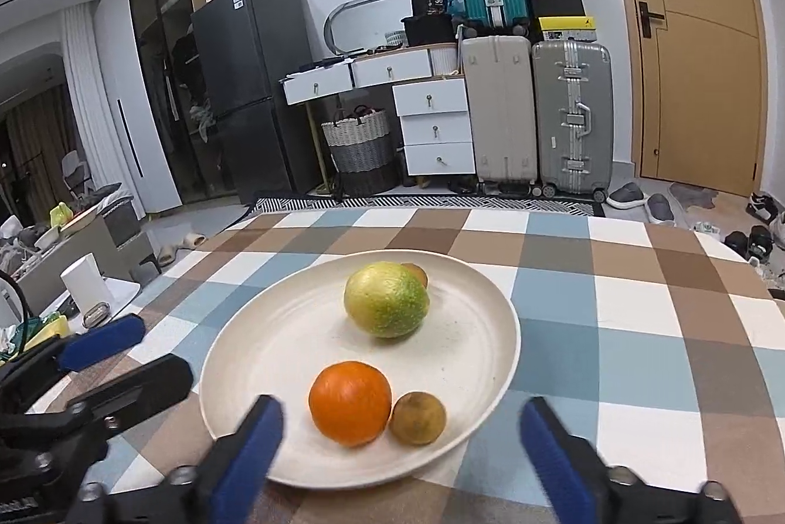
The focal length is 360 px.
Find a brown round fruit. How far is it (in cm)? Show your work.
Pixel: (419, 416)
Edge pixels: (392, 411), (445, 426)
Size in pixels = √((445 − 392)² + (426 − 411)²) = 55 px
Actual size ≈ 2.6 cm
Distance from the camera = focal length × actual size / size in pixels = 360 × 2.6 / 55 = 17.0 cm
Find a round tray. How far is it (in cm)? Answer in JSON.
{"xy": [295, 329], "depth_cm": 26.2}
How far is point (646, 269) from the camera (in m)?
0.258
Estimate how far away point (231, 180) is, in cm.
224.1
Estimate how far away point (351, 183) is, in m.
1.848
